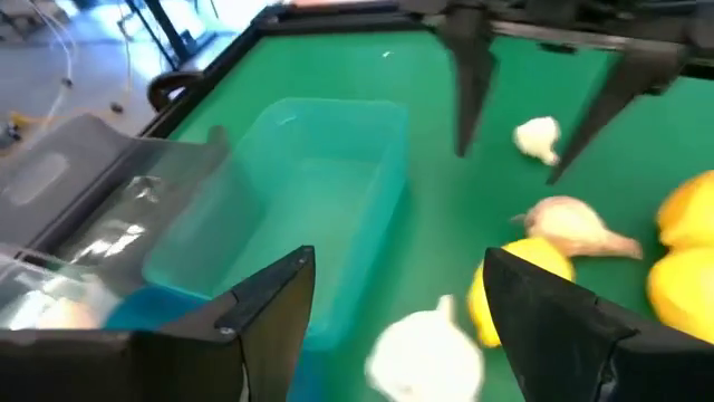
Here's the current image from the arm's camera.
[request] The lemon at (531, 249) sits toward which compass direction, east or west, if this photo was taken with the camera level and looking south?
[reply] west
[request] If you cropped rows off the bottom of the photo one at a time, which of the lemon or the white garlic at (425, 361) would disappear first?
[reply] the white garlic
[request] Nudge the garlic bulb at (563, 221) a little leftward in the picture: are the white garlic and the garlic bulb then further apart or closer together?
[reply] closer together
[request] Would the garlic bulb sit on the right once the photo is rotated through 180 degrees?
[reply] no
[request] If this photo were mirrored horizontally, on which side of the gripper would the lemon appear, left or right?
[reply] left
